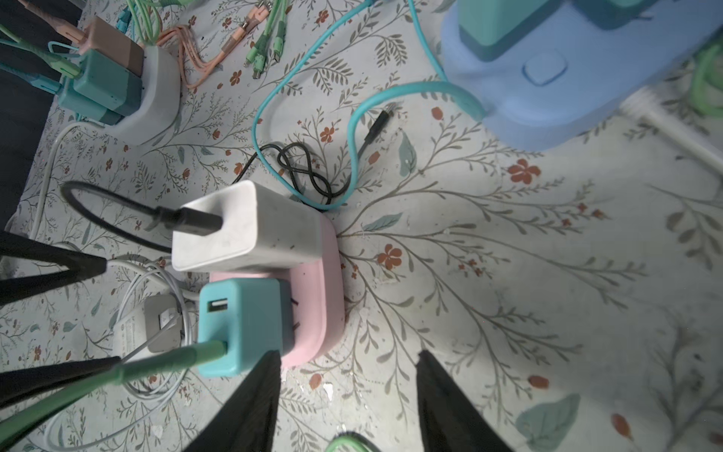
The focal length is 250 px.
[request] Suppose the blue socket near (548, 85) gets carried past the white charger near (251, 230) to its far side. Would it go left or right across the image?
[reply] left
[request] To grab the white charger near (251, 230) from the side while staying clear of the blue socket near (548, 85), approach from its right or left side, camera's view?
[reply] left
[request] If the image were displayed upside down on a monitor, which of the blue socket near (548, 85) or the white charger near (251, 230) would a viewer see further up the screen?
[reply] the white charger
